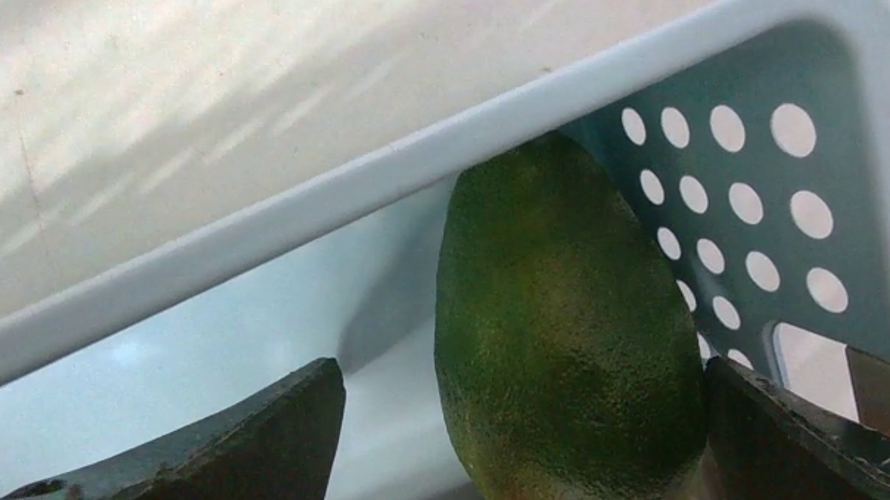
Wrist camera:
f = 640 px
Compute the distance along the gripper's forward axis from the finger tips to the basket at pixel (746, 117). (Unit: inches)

0.4 inches.

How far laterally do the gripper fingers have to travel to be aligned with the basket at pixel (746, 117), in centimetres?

3.9 centimetres right.

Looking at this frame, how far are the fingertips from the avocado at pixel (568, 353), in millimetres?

29 millimetres.

